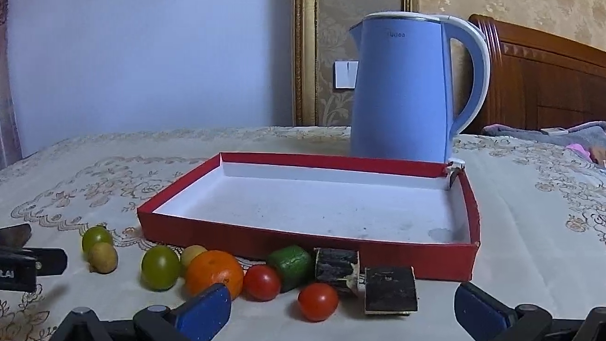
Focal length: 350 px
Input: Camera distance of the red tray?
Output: 37.2 cm.
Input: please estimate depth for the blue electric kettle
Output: 45.3 cm.
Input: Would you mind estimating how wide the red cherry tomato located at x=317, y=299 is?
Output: 2.7 cm.
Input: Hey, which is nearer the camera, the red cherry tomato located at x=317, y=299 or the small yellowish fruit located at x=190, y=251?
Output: The red cherry tomato.
